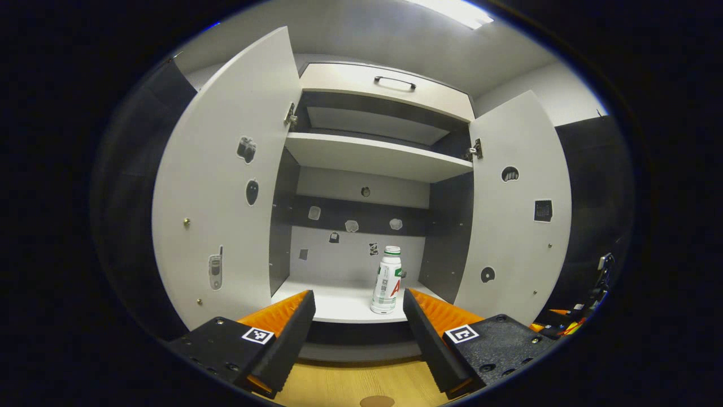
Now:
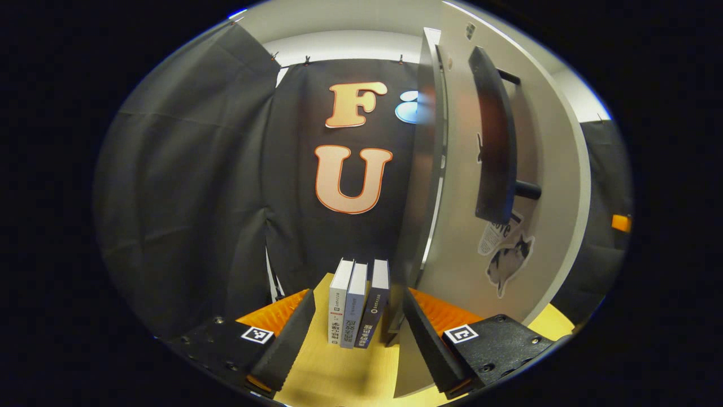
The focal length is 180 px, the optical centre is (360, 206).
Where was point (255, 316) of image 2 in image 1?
on the gripper
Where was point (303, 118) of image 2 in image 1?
hidden
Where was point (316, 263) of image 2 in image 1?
hidden
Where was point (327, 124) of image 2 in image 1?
hidden
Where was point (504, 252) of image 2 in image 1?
moved
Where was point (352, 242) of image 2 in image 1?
hidden
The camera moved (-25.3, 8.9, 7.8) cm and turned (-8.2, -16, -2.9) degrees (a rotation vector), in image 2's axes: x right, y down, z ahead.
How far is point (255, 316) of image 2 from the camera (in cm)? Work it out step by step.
Match in image 1: it moves with the camera, so can't triangulate
Depth by eye: about 8.4 cm
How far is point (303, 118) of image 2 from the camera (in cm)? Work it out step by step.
Match in image 1: hidden, so can't triangulate
Depth by eye: about 76.0 cm
